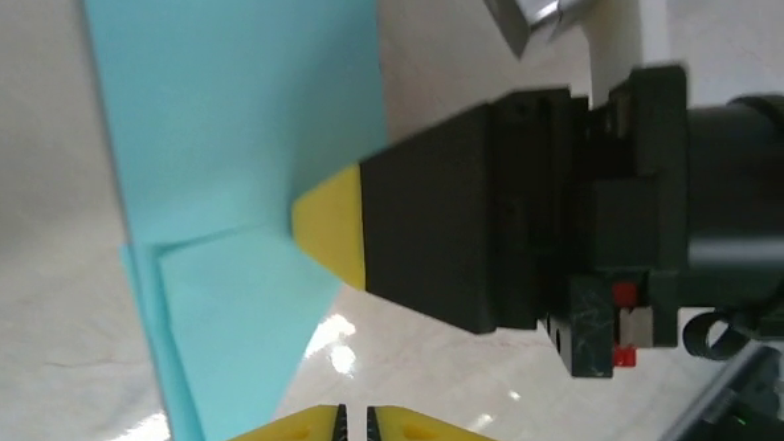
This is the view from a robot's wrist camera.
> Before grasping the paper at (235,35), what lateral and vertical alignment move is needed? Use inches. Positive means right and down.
[-1.4, -2.3]
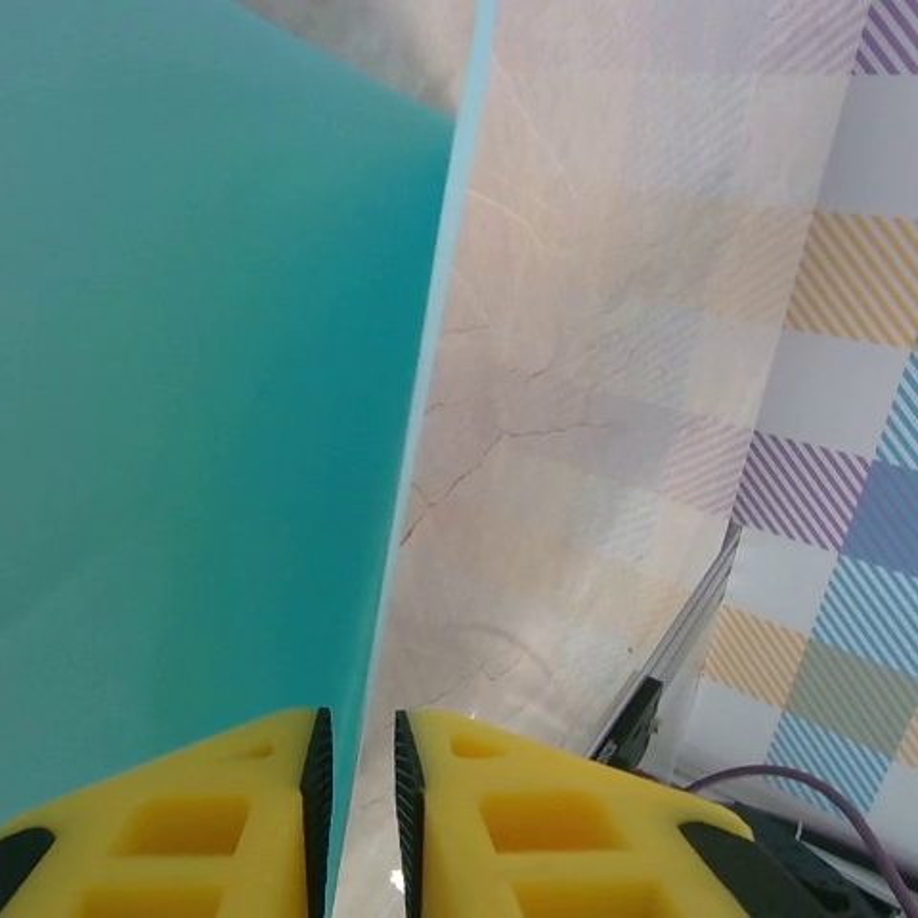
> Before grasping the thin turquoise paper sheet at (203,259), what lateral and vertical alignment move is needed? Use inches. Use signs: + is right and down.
[-0.9, -2.0]
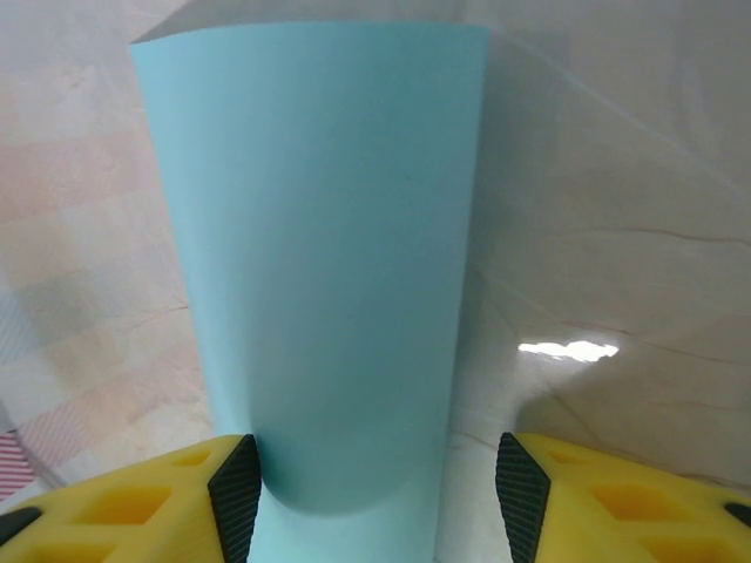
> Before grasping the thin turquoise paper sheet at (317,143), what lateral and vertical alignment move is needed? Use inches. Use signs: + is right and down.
[-0.4, -2.4]
